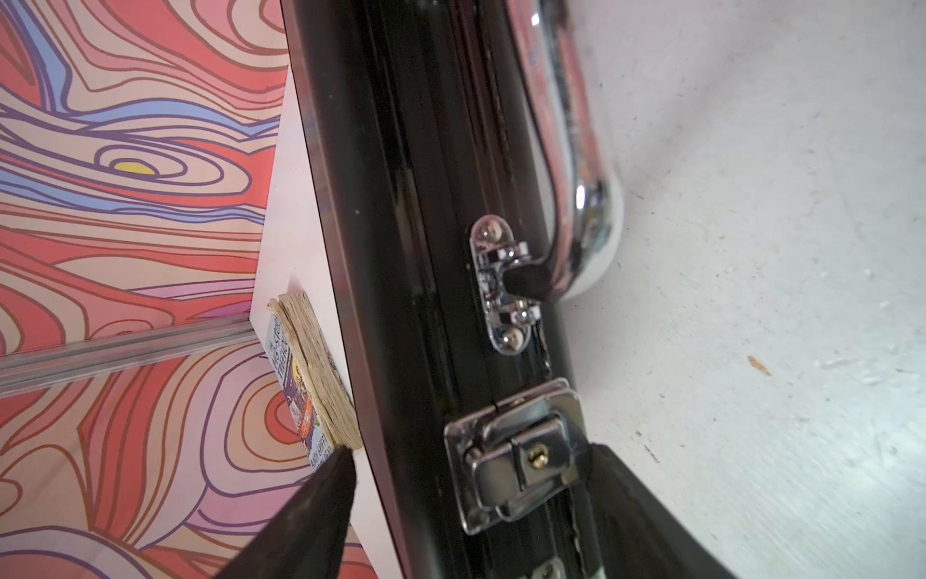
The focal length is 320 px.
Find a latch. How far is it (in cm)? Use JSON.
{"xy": [516, 447], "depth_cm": 8.0}
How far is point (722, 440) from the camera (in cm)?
15.6
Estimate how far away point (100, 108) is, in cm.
33.4
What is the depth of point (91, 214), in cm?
38.1
